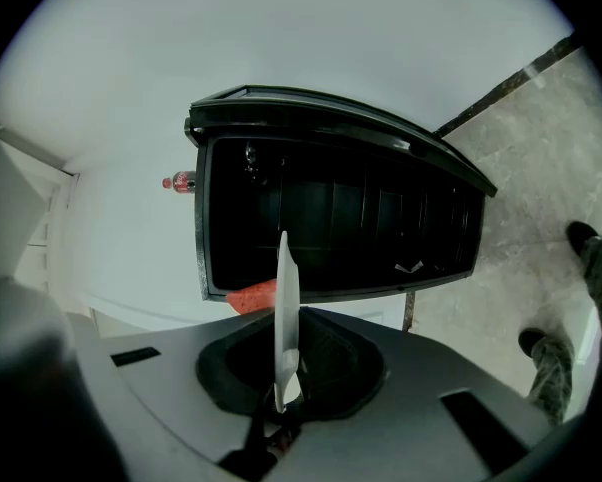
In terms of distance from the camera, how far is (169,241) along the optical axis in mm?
573

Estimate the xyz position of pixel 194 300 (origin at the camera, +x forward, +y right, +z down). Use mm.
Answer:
(621, -515, 295)

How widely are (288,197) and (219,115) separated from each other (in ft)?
1.312

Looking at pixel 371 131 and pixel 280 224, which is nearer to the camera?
pixel 371 131

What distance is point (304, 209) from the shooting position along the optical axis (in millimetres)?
599

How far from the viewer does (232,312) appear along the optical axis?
65.9 centimetres

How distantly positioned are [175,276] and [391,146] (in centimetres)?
94.2

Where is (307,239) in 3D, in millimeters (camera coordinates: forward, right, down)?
(623, 27, -6)

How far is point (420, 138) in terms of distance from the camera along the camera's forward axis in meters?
0.245

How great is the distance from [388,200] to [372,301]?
0.544 m

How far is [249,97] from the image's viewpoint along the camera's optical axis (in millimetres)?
187

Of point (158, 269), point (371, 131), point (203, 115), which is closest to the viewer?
point (203, 115)

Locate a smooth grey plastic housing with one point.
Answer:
[399,429]

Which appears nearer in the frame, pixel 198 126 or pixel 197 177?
pixel 198 126

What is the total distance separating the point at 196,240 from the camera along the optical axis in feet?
0.916

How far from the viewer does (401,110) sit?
45.2cm

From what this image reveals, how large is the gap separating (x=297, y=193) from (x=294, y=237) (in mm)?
178

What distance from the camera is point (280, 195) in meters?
0.574
